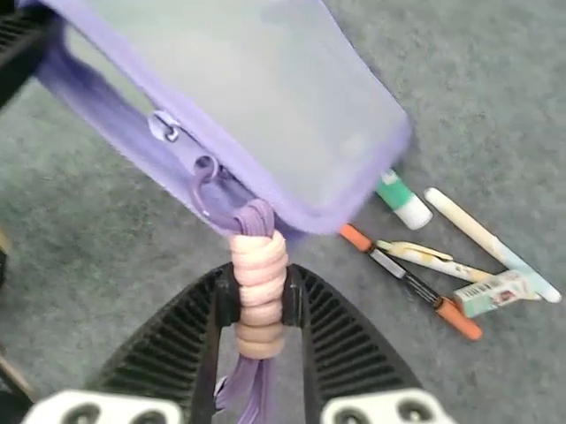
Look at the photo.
range to the long white pen at 486,244: 313 mm
depth of the spot at 136,297: 281 mm
depth to the spot at 131,230: 281 mm
camera range to the orange-tipped pen at 418,287: 302 mm
deeper object, the green-capped stick at 403,199 vs the spot at 32,36: the green-capped stick at 403,199
the spot at 529,42 camera range: 329 mm
direct distance the long white pen at 486,244–the spot at 131,230: 267 mm
the orange-tipped pen at 418,287 ↔ the green-capped stick at 403,199 distance: 68 mm
